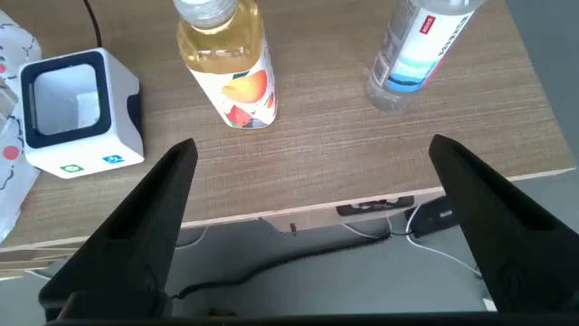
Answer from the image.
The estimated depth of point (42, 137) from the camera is 316 mm.
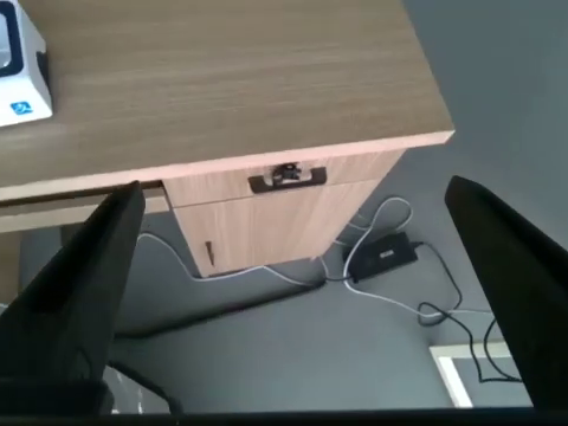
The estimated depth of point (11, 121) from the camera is 327 mm.
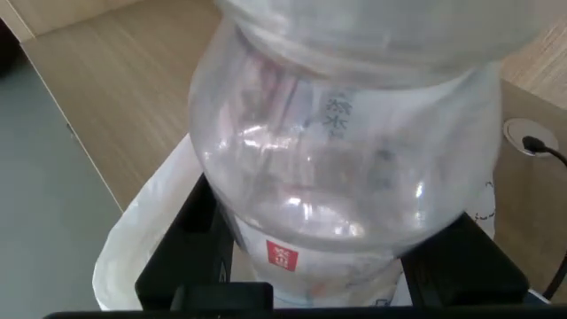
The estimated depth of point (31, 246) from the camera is 765 mm.
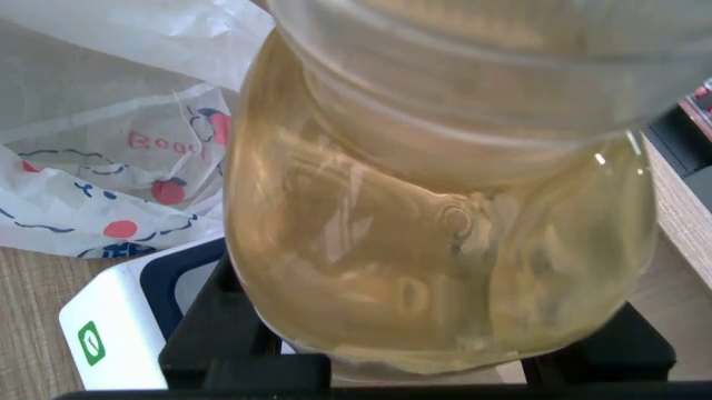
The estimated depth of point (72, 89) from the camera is 255 mm.
